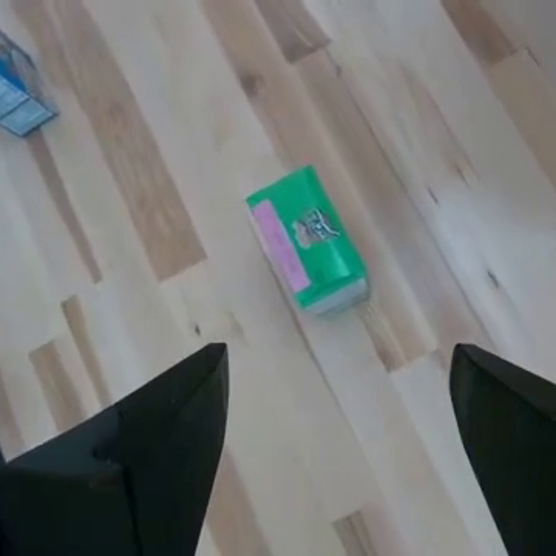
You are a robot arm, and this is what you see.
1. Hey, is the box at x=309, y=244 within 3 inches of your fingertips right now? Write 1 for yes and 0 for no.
0
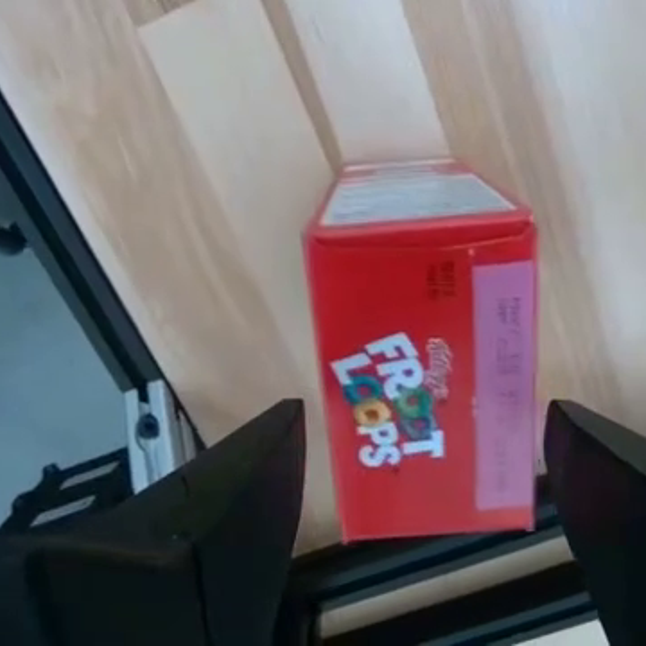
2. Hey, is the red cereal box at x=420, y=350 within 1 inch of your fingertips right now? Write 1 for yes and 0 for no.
1
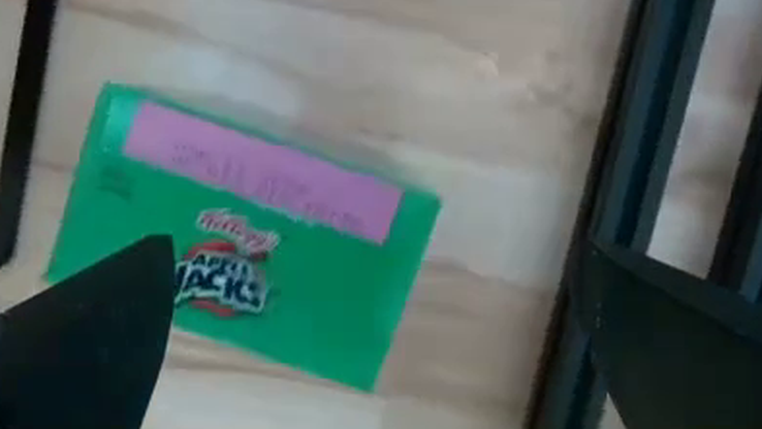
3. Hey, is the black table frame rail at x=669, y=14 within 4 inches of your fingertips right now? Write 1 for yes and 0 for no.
0
